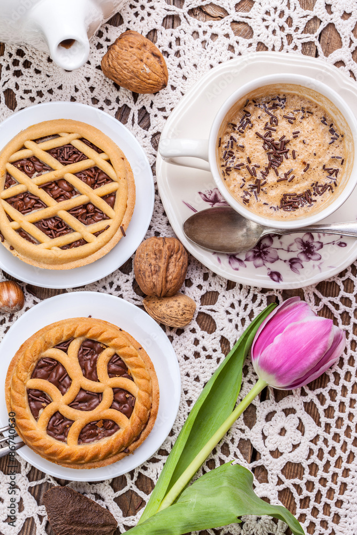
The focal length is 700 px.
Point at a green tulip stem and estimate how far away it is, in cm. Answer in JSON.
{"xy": [210, 446], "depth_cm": 43.0}
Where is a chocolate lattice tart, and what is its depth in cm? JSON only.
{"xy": [82, 392], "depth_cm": 42.8}
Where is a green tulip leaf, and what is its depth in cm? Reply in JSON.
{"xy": [206, 414], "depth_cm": 43.7}
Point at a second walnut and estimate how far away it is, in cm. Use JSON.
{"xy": [160, 266], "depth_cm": 42.8}
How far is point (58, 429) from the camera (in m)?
0.43
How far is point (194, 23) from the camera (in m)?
0.45
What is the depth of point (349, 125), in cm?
38.2
